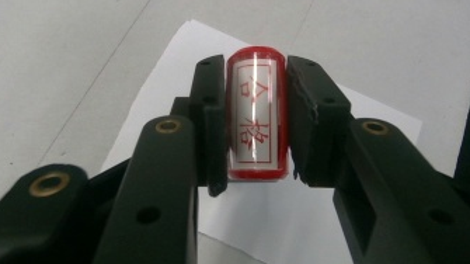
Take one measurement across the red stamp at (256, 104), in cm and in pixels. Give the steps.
Actual size ~ 4.7 cm
Opposite edges: (255, 46), (258, 180)
Apparent size = sqrt((258 - 255)**2 + (180 - 46)**2) = 134 px
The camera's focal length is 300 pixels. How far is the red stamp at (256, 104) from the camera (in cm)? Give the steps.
Depth = focal length * actual size / apparent size = 300 * 4.7 / 134 = 10.5 cm
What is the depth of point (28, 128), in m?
0.160
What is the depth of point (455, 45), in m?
0.186
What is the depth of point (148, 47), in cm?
17.6
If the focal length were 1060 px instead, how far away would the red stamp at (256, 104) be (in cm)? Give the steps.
Depth = focal length * actual size / apparent size = 1060 * 4.7 / 134 = 37.2 cm
